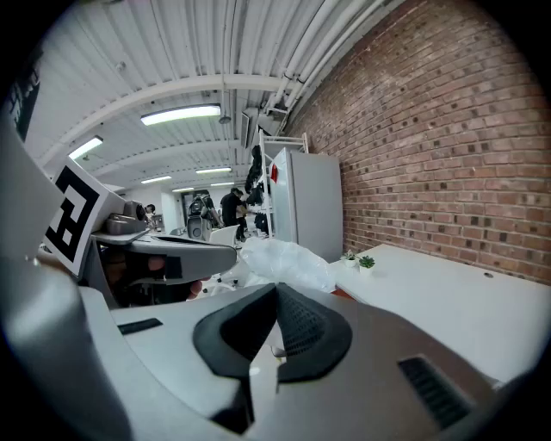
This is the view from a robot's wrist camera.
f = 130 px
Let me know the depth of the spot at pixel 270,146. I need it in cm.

148.1cm

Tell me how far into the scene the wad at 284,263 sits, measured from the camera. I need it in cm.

11.9cm

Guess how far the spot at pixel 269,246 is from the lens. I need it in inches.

5.0in

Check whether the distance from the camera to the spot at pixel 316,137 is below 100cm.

no

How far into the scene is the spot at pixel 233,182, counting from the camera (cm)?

461.7cm

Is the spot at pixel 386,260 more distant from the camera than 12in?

yes

